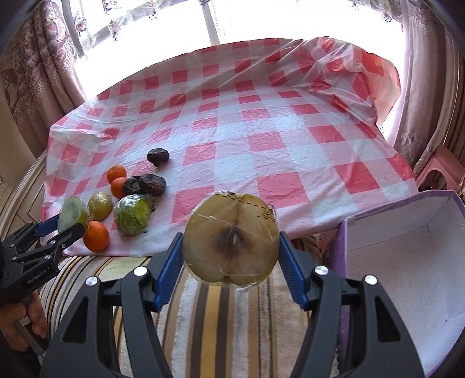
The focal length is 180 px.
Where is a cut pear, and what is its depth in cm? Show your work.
Position in the image: (231, 234)
Edges: (184, 233), (278, 243)
Span in the image = √((278 - 184)² + (243 - 233)²) = 95 px
Actual span ≈ 5.8 cm
Distance from the camera = focal length × actual span / span in the image = 180 × 5.8 / 95 = 11.0 cm
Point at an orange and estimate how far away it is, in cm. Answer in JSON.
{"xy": [96, 239], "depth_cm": 18.6}
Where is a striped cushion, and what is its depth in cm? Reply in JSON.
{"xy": [214, 331], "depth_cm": 10.8}
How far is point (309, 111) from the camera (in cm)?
33.8
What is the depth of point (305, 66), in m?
0.394
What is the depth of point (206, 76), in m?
0.516
